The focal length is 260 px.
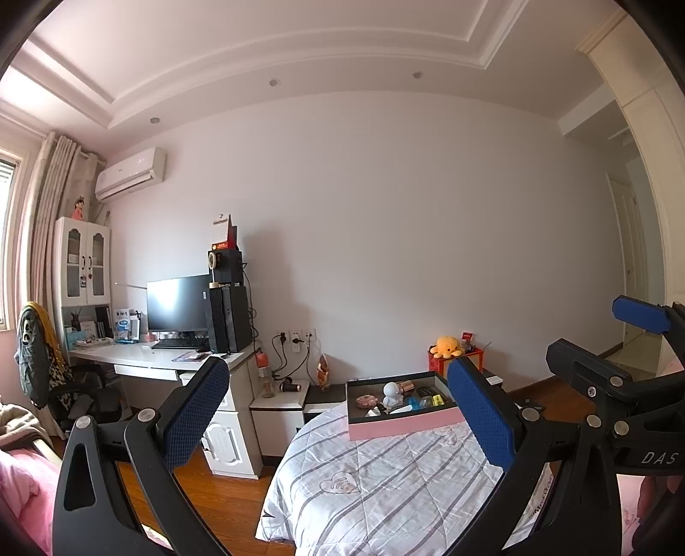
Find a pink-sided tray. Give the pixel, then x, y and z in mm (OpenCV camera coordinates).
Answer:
(402, 424), at (145, 309, 500)

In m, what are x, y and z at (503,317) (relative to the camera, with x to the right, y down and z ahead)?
(1.204, 0.260, 1.614)

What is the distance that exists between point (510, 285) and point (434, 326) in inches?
27.11

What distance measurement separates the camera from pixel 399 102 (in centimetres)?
169.6

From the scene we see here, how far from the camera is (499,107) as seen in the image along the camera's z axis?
168.0 cm

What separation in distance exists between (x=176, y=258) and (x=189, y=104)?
48.74 inches

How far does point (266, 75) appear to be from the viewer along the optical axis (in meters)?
1.390

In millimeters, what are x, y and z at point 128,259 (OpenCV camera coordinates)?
(-1716, -183, 1687)

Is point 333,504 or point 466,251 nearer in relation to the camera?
point 333,504

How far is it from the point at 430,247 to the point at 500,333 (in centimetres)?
82.7

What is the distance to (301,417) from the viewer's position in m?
1.237

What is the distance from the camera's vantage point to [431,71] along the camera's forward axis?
1388mm

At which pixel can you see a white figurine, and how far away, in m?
[391,394], 0.627 m

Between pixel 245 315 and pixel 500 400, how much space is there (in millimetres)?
1565

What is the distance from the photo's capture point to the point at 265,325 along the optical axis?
5.361 ft

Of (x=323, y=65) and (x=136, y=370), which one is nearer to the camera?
(x=136, y=370)

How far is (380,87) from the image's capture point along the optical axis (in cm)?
165.3

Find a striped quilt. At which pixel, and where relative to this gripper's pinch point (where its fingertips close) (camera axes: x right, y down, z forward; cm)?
(385, 479), offset (8.5, 30.3, 22.0)

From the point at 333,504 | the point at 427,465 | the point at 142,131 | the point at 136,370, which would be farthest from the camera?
the point at 142,131

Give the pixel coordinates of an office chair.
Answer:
[42, 364]

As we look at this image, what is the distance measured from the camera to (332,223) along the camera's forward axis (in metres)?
1.659
